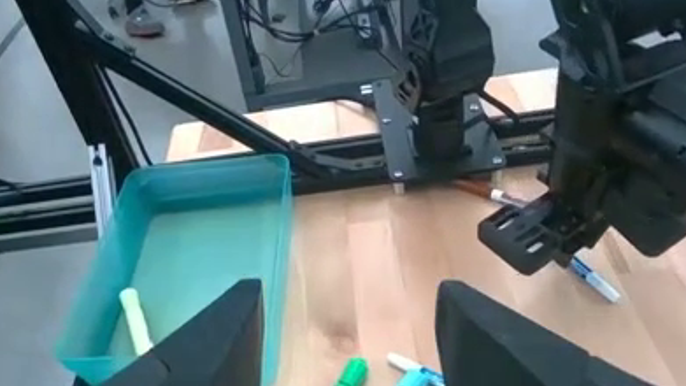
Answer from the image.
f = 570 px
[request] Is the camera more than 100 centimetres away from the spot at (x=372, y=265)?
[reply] No.
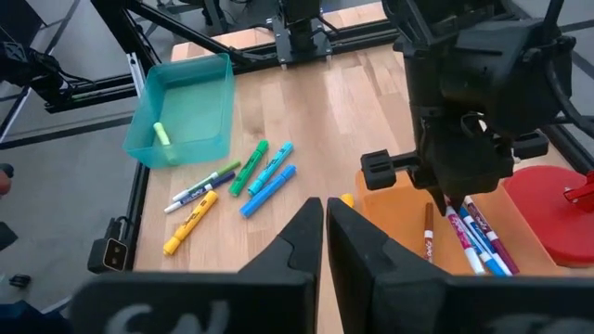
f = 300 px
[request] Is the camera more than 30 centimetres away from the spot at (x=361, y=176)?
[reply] Yes.
